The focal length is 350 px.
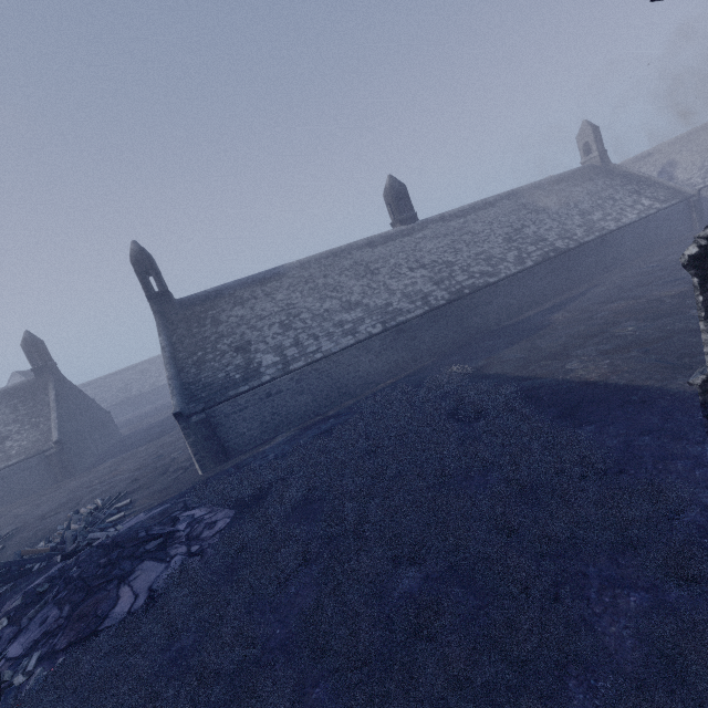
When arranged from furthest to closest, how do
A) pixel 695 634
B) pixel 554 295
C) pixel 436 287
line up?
pixel 554 295 → pixel 436 287 → pixel 695 634

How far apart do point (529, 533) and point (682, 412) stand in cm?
523

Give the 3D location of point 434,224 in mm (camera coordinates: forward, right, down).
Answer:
(28812, 6528, -10580)

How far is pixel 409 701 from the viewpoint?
433cm

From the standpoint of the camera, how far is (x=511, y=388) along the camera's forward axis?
1261cm

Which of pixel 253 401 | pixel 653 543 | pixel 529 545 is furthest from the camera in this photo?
pixel 253 401

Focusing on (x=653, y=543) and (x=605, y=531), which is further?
(x=605, y=531)

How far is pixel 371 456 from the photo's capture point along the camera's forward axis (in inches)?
456

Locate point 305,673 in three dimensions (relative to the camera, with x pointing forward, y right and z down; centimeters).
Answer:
(557, -76, 503)

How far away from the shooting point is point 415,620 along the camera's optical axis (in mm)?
5336

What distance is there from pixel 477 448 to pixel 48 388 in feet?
126

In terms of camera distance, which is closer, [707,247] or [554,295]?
[707,247]

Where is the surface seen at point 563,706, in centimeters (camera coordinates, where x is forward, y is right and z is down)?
(388, 230, 386)

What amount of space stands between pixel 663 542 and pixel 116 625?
11.0 metres

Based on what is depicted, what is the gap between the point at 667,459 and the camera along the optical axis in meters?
7.01

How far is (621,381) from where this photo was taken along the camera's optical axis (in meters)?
10.6

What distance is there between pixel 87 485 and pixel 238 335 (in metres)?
15.4

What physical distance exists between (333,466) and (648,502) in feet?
26.9

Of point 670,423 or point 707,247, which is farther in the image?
point 670,423

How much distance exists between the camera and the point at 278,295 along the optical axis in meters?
22.7

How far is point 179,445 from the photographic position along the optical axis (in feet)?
82.3

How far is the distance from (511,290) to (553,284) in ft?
12.7

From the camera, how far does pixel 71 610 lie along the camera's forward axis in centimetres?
922
